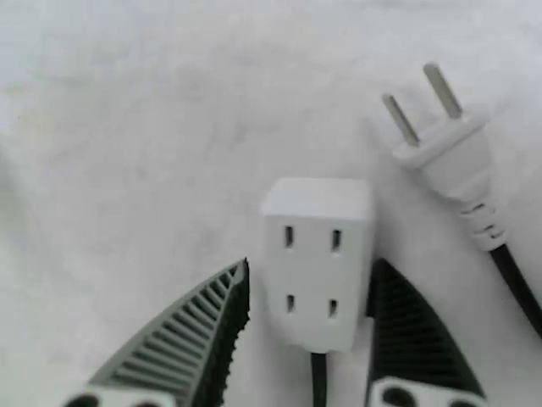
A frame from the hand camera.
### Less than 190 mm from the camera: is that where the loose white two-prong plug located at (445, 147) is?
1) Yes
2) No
1) Yes

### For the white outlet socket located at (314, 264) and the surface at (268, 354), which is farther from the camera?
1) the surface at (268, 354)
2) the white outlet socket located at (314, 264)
1) the surface at (268, 354)

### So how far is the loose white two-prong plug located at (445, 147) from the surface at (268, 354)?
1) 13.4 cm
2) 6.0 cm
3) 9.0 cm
3) 9.0 cm

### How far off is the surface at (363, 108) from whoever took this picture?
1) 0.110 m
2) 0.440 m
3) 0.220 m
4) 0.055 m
1) 0.110 m

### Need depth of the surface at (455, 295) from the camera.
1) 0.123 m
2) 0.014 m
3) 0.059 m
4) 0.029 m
1) 0.123 m

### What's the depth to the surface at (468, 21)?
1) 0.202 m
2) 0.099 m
2) 0.099 m

